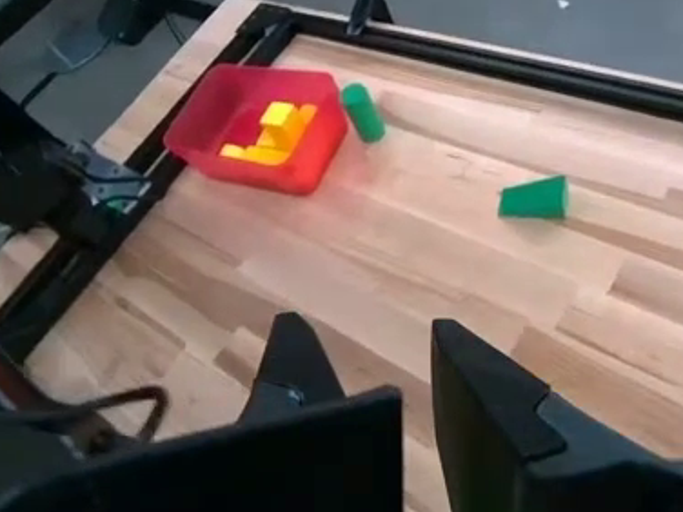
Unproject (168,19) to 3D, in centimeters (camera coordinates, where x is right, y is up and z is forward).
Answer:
(-75.6, 104.0, 260.8)

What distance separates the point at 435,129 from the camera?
2.038ft

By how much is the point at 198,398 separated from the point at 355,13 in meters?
0.487

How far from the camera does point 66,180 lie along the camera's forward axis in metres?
0.649

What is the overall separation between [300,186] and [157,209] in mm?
209

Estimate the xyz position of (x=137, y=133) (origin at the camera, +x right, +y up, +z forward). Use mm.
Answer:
(-277, 168, 821)

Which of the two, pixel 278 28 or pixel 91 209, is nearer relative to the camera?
pixel 91 209

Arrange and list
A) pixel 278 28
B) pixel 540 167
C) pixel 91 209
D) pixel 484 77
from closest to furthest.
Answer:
pixel 540 167 → pixel 484 77 → pixel 91 209 → pixel 278 28

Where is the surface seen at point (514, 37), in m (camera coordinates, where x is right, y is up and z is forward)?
(0.544, 0.686, 1.793)

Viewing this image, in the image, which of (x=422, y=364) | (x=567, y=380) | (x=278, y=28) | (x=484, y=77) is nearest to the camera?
(x=567, y=380)

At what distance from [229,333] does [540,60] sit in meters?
0.422

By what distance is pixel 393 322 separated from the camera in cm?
52.9

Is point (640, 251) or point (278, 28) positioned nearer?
point (640, 251)

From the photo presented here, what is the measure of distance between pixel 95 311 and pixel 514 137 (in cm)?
49.5

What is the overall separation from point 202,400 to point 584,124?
449 millimetres

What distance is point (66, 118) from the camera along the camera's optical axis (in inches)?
98.65

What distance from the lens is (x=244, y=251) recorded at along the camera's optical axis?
2.103 ft

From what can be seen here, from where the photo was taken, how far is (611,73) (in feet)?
1.818

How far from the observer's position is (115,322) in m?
0.664

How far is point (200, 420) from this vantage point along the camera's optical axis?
558mm

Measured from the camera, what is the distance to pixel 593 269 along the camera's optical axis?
480mm

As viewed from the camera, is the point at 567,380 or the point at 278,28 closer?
the point at 567,380

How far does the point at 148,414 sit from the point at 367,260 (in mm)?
258
